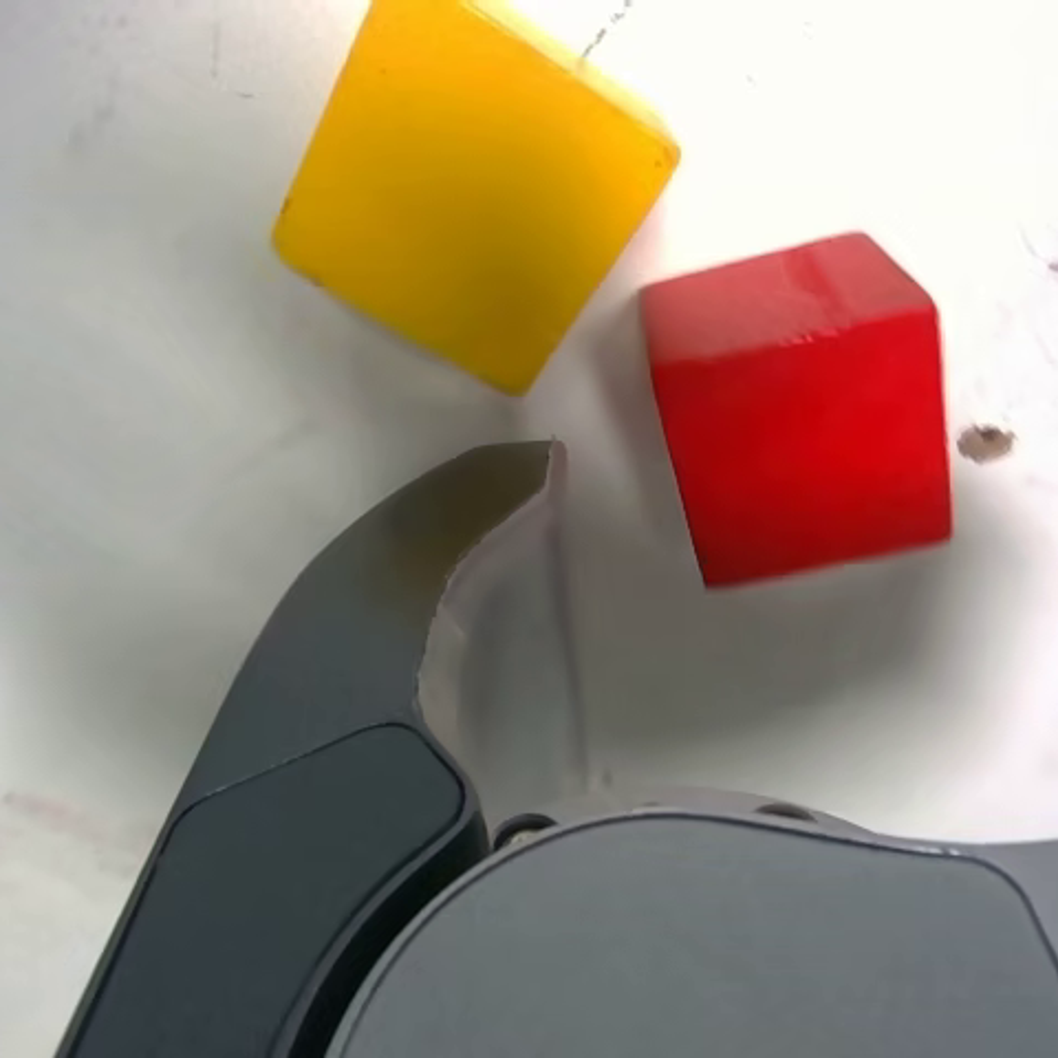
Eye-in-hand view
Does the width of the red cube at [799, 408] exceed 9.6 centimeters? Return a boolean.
false
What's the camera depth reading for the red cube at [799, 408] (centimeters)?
roughly 12.0 centimeters
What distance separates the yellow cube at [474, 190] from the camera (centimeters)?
roughly 10.8 centimeters
